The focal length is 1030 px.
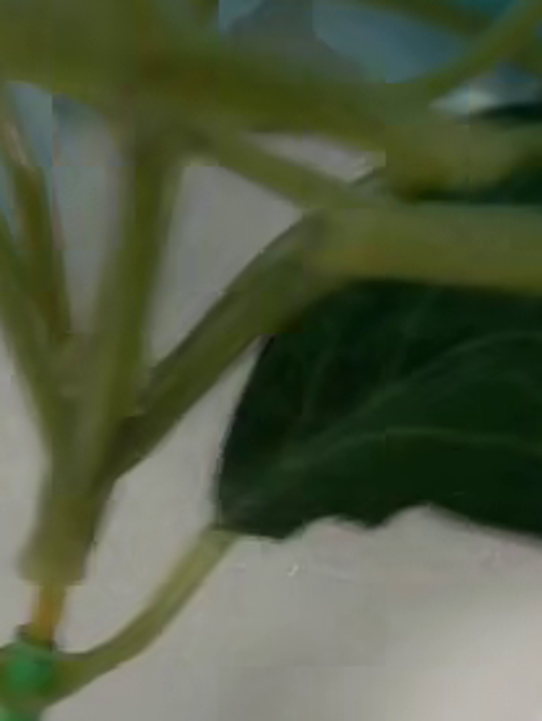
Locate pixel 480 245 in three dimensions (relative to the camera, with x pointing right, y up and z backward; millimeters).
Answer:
(18, 10, -95)

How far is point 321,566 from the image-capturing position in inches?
4.10

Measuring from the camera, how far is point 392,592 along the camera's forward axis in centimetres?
10.4

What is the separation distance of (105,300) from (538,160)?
4.3cm

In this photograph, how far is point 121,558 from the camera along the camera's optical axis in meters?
0.11

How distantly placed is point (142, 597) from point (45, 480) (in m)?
0.02

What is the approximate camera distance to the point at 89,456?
105 millimetres

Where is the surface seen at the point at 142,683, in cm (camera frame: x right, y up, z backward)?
(-1.4, -3.5, -10.7)

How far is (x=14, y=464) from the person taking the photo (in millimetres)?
105

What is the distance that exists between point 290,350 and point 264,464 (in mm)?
12

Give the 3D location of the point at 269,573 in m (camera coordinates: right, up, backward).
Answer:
(0.000, -0.022, -0.105)

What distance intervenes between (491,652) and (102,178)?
0.06m

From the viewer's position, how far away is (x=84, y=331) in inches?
4.14

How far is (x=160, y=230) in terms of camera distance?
0.10 meters

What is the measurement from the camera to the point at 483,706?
105 millimetres

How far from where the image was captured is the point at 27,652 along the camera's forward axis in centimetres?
10.8
